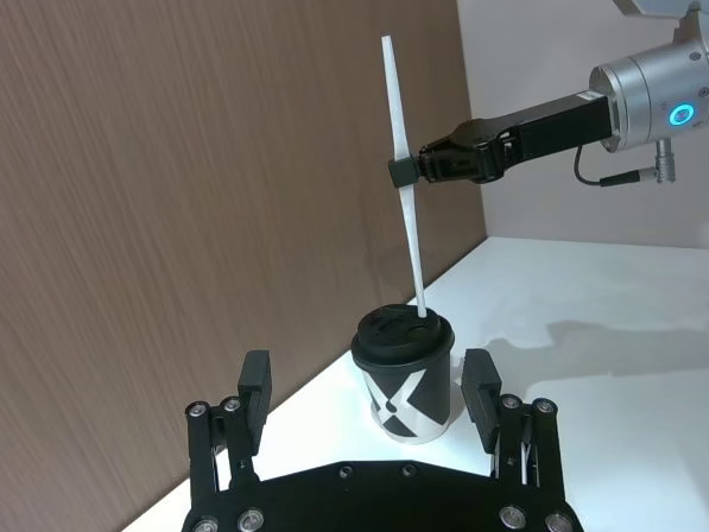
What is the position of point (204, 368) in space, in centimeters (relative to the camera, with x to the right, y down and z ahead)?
(-14.4, 9.9, 44.8)

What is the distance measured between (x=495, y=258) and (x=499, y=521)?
701mm

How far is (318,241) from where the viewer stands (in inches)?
21.45

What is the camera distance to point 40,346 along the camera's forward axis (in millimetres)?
340

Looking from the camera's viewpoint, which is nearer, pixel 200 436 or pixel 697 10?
pixel 200 436

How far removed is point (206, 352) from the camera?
1.463 feet

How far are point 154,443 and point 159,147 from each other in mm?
261

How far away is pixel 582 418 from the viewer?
0.413 m

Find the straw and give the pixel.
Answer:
(405, 214)

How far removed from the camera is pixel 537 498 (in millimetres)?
116

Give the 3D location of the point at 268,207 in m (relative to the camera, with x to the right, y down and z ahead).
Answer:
(-0.089, -0.061, 0.485)

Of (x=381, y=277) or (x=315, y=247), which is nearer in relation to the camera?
(x=315, y=247)

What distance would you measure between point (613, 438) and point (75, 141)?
487mm

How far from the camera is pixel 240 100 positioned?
446mm

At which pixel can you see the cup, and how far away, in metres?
[405,375], 0.379 metres

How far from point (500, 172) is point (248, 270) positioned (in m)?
0.277

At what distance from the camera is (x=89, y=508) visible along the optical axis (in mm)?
378

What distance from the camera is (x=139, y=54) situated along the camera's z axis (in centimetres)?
37.2

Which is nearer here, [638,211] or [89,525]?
[89,525]
